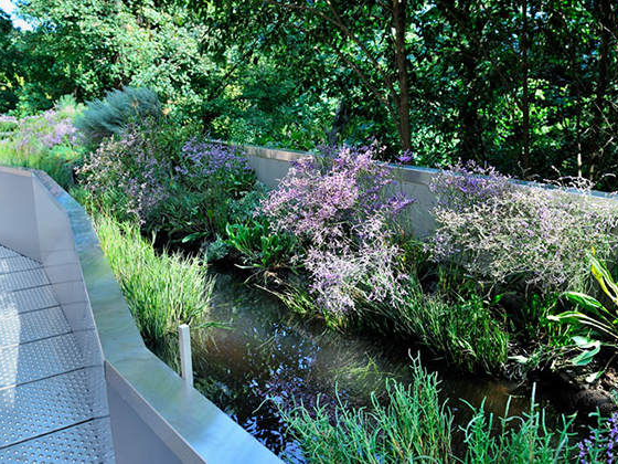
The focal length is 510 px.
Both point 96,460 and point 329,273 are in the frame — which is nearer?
point 96,460

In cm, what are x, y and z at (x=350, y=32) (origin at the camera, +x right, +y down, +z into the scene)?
(41, -196, 506)

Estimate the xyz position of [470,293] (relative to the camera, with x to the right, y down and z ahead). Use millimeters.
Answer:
(1114, 422, 3544)

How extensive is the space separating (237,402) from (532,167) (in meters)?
4.50

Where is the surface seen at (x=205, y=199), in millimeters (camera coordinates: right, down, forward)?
(-1256, -396, 6222)

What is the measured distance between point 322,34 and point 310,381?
4062 mm

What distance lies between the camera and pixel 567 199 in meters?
3.27

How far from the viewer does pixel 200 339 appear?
3701 millimetres

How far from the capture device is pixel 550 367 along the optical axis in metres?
3.03

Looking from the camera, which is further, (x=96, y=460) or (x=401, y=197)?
(x=401, y=197)

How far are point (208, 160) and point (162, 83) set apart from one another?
4.91m

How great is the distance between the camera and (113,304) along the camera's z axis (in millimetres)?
1594

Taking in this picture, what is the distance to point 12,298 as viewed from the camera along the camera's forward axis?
11.8ft

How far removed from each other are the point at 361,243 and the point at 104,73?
9712 mm

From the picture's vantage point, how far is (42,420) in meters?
2.09

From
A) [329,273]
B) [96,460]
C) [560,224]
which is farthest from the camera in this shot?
[329,273]

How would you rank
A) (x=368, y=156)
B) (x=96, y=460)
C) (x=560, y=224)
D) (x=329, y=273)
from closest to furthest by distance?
(x=96, y=460)
(x=560, y=224)
(x=329, y=273)
(x=368, y=156)

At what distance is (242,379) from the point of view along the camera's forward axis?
124 inches

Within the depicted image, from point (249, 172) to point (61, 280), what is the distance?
158 inches

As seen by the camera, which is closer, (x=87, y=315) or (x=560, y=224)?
(x=87, y=315)

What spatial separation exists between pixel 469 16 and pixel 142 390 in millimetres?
5258

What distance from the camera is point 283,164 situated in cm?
637

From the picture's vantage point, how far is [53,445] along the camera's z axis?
193cm
